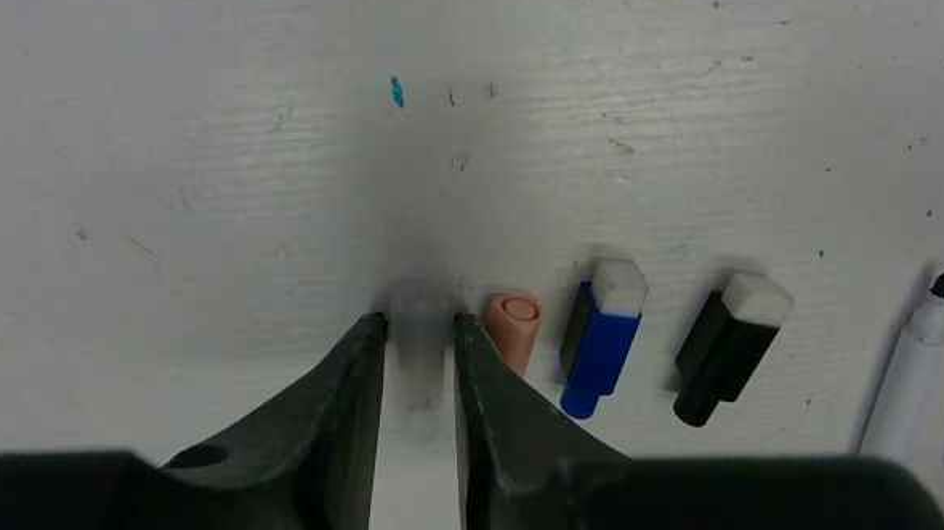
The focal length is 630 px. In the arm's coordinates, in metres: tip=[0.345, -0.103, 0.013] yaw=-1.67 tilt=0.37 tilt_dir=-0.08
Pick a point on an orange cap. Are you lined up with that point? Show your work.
Orange cap: at (513, 314)
Going straight down, the gripper lands at: (427, 317)
Offset right in the image ~ 0.020 m
Offset up in the image ~ 0.004 m
Image right, in the arm's axes = (cos(yaw), sin(yaw)) = (cos(-1.67), sin(-1.67)) = (-0.099, -0.995)
Image up, in the arm's axes = (-sin(yaw), cos(yaw)) = (0.995, -0.099)
Move = offset right * image right + offset up * image up = 0.020 * (-0.099, -0.995) + 0.004 * (0.995, -0.099) = (0.002, -0.020) m
Goal = tip + move = (0.345, -0.103) + (0.002, -0.020) = (0.347, -0.123) m
Length of the move = sqrt(0.002**2 + (-0.020)**2) = 0.02010 m
Lined up (within 0.02 m)? 0.02010 >= 0.02, so no
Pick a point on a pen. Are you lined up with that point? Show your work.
Pen: at (903, 394)
Going straight down, the gripper lands at: (427, 317)
Offset right in the image ~ 0.120 m
Offset up in the image ~ -0.021 m
Image right, in the arm's axes = (cos(yaw), sin(yaw)) = (cos(-1.67), sin(-1.67)) = (-0.099, -0.995)
Image up, in the arm's axes = (-sin(yaw), cos(yaw)) = (0.995, -0.099)
Move = offset right * image right + offset up * image up = 0.120 * (-0.099, -0.995) + (-0.021) * (0.995, -0.099) = (-0.033, -0.117) m
Goal = tip + move = (0.345, -0.103) + (-0.033, -0.117) = (0.312, -0.220) m
Length of the move = sqrt((-0.033)**2 + (-0.117)**2) = 0.122 m
Lined up (within 0.02 m)? 0.122 >= 0.02, so no
